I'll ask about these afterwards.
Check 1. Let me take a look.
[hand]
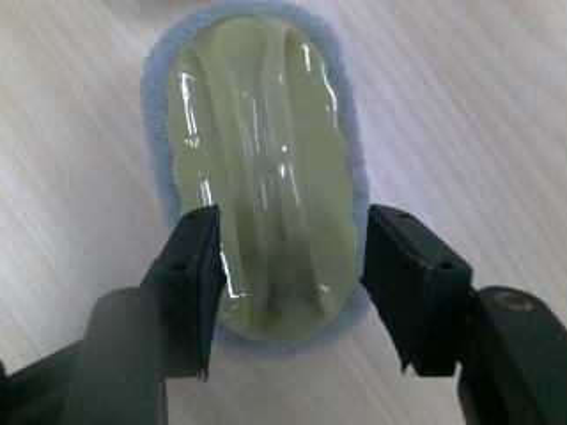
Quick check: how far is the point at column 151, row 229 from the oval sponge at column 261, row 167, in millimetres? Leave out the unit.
85
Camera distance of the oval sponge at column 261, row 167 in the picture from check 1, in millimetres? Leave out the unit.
102
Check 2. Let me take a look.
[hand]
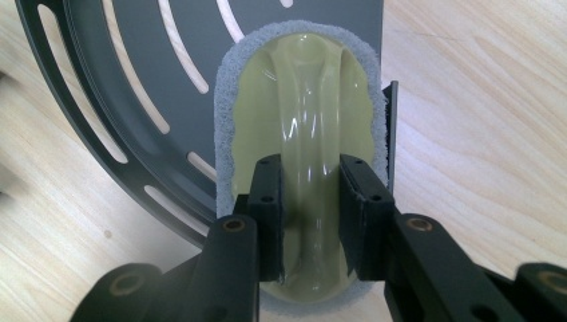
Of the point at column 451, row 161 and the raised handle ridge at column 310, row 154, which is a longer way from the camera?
point at column 451, row 161
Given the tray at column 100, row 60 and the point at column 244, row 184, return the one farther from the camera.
tray at column 100, row 60
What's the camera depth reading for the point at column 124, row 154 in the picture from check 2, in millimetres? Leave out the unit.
199
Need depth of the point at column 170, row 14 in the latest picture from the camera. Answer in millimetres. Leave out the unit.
201
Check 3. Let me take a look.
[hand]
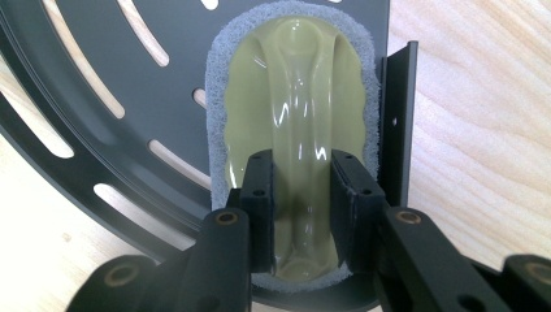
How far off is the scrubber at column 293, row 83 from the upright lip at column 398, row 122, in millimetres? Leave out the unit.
59
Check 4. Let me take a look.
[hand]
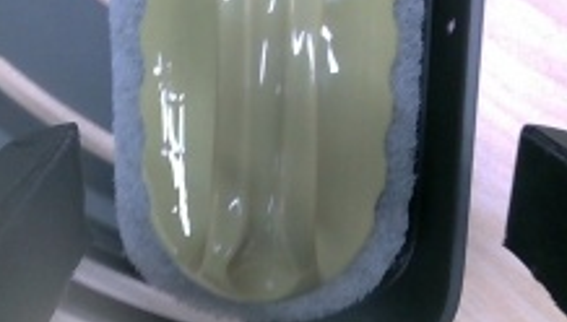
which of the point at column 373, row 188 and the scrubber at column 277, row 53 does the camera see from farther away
point at column 373, row 188
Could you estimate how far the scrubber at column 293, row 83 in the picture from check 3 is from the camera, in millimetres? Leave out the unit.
93
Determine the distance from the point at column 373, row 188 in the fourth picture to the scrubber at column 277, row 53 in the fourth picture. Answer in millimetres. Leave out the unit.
45
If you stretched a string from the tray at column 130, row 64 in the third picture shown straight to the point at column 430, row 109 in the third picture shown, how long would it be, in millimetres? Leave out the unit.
168
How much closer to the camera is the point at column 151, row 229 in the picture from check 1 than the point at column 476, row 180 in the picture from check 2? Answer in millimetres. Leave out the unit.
32
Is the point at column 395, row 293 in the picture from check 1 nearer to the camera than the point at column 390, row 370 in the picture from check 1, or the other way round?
point at column 395, row 293 in the picture from check 1
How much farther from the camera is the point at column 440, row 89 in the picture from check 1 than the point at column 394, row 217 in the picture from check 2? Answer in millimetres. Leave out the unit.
95
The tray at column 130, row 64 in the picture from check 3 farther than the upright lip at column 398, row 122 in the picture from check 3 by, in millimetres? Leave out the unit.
34
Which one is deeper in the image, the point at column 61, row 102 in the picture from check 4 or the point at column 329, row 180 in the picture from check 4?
point at column 61, row 102 in the picture from check 4
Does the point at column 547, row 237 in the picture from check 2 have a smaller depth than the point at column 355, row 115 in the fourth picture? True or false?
false
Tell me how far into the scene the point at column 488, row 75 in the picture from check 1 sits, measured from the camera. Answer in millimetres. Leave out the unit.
170
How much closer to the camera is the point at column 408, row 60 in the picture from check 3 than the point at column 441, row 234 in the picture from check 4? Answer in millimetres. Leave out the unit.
39
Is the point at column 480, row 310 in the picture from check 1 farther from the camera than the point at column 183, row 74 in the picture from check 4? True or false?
false
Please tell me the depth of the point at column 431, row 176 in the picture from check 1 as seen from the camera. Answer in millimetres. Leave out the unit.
173
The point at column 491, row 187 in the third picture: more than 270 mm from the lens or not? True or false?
false
